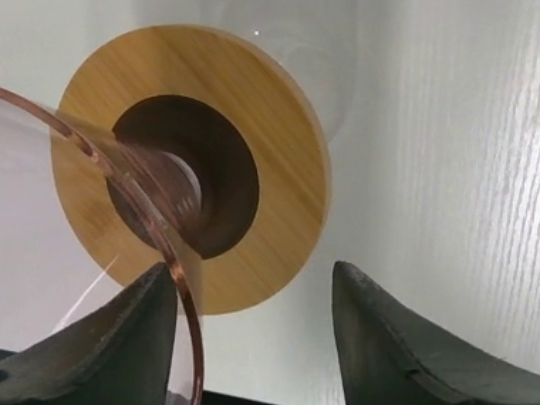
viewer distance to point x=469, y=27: 30.0 centimeters
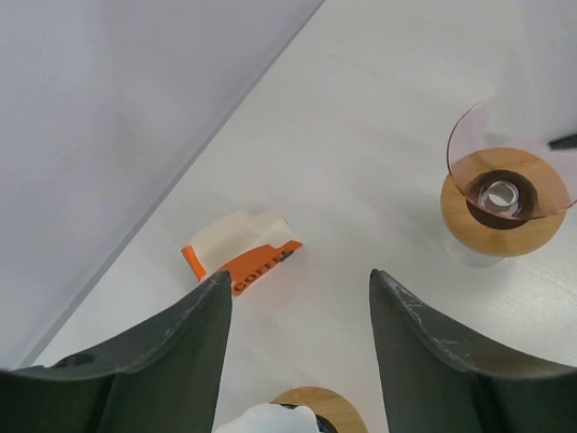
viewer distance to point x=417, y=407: 8.8 centimeters
